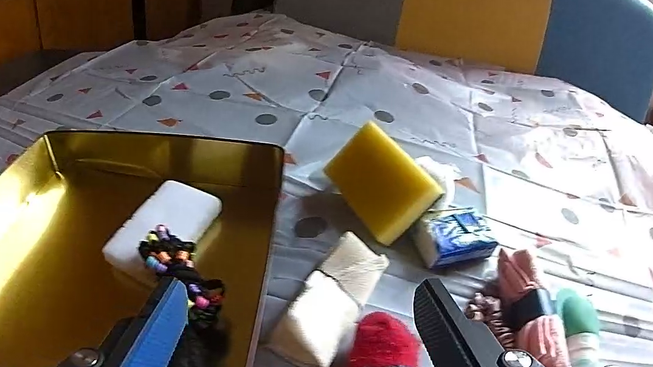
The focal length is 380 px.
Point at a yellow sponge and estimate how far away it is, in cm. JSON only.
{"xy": [382, 183], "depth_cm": 31.8}
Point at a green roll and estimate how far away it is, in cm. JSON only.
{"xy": [579, 323], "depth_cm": 22.5}
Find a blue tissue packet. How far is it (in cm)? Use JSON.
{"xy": [461, 238], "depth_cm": 30.0}
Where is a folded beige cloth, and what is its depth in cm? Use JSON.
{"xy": [333, 305], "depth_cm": 23.8}
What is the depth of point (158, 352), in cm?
8.5
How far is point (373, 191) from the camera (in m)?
0.32
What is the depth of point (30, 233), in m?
0.29
